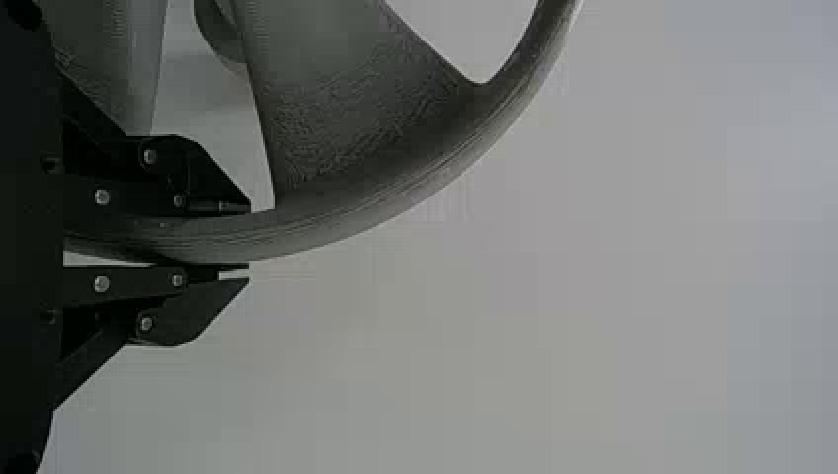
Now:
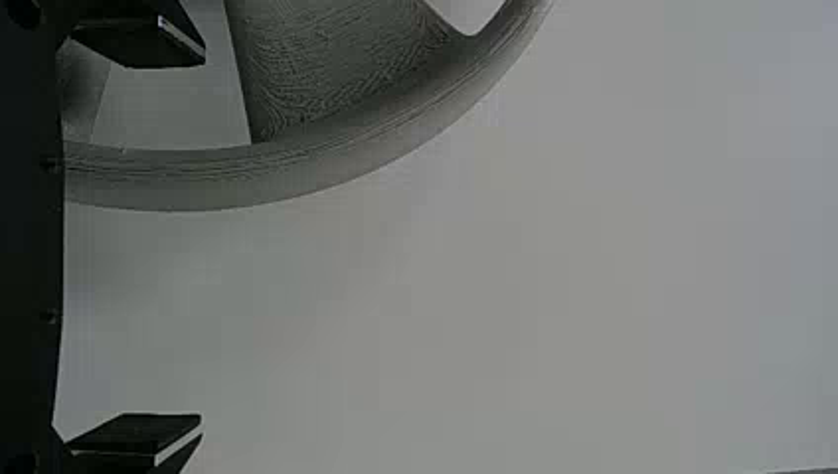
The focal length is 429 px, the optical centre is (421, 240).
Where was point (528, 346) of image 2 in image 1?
[461, 370]
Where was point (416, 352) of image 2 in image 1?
[376, 369]
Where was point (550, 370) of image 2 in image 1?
[476, 389]
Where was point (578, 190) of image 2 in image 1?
[507, 255]
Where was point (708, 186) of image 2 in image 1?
[607, 258]
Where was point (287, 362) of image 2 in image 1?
[280, 369]
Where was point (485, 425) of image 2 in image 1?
[424, 428]
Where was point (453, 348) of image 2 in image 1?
[404, 368]
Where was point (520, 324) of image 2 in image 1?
[456, 353]
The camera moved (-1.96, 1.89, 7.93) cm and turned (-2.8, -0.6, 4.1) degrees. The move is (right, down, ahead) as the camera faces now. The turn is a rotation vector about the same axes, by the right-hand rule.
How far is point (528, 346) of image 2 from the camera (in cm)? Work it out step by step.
Match in image 1: (461, 370)
Lens distortion: small
Corrected for the turn = (461, 370) rotated by (2.8, 0.6, -4.1) degrees = (473, 344)
Parallax in x = 473 − 528 = -55 px
Pixels from centre = 473 − 421 = 52 px
Depth = (focal length × move right − pixels from centre × move ahead) / parallax = (429 × (-1.96) − 52 × 7.93) / (-55) = (-840.84 − 412.36) / (-55) = -1253.2 / (-55) = 22.8 cm
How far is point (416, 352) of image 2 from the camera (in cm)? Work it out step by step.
Match in image 1: (376, 369)
Lens distortion: small
Corrected for the turn = (376, 369) rotated by (2.8, 0.6, -4.1) degrees = (390, 349)
Parallax in x = 390 − 416 = -26 px
Pixels from centre = 390 − 421 = -31 px
Depth = (focal length × move right − pixels from centre × move ahead) / parallax = (429 × (-1.96) − (-31) × 7.93) / (-26) = (-840.84 − (-245.83)) / (-26) = -595.01 / (-26) = 22.9 cm
